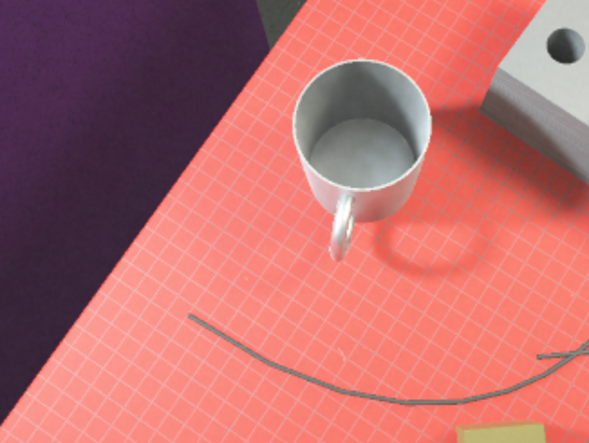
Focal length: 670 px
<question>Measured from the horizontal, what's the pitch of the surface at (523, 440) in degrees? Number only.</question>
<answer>0</answer>
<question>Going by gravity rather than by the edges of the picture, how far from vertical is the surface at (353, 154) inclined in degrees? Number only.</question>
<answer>90</answer>
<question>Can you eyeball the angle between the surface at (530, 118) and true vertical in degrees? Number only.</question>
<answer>0</answer>
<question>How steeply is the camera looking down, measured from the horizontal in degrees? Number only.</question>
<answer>76</answer>
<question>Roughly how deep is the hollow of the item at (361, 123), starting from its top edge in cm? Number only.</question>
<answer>9.4</answer>
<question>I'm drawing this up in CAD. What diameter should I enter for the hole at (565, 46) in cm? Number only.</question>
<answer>2.6</answer>
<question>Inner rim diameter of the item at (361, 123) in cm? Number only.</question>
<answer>8.3</answer>
